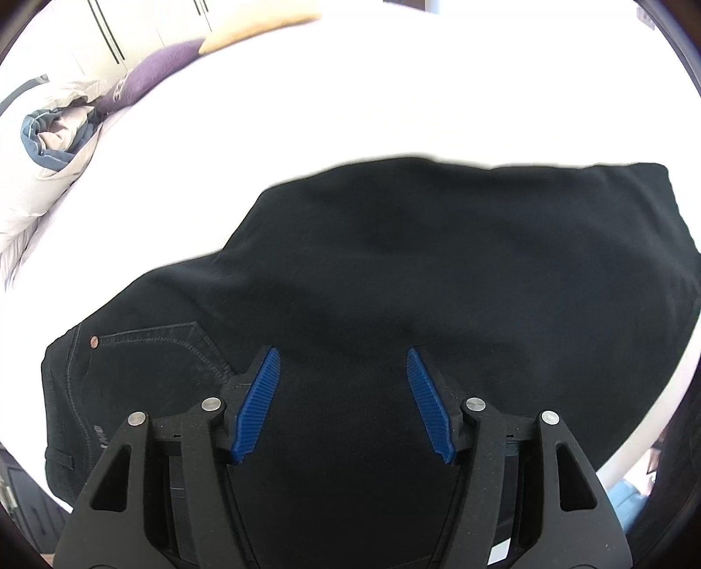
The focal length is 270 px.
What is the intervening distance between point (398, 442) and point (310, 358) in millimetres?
77

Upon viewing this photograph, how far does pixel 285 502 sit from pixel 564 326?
0.732 feet

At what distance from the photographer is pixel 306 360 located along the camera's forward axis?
170mm

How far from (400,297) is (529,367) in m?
0.101

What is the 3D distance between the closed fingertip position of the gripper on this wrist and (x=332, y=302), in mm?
52

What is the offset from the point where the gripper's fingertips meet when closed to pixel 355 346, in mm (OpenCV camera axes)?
(5, 3, 39)

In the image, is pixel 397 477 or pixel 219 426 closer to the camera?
pixel 219 426

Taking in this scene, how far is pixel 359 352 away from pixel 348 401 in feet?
0.106

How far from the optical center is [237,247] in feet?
0.652

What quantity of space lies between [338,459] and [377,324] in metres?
0.089

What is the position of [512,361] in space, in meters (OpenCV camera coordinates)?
(0.106, 0.048, 0.147)

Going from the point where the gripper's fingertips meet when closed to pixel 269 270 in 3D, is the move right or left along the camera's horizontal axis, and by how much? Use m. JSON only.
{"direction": "left", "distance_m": 0.054}

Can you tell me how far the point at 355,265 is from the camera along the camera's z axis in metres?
0.184

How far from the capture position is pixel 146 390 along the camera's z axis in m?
0.157

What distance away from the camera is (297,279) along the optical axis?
0.180m

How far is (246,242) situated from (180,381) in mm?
118

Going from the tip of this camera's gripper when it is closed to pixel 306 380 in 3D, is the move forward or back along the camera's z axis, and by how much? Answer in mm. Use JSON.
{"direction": "forward", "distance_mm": 34}

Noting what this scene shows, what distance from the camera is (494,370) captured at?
0.148 meters

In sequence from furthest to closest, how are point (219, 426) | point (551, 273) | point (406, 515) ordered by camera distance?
point (551, 273), point (406, 515), point (219, 426)

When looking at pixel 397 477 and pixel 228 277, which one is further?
pixel 228 277

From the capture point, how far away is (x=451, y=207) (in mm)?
187

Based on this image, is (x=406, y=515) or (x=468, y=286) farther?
(x=468, y=286)

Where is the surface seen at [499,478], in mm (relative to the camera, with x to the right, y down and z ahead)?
(39, 49, 49)

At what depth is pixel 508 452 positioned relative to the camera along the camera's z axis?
0.213ft

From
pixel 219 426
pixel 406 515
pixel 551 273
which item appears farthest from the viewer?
pixel 551 273

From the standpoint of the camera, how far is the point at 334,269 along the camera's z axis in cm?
18.3

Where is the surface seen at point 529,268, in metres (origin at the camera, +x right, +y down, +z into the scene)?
(0.134, -0.014, 0.167)
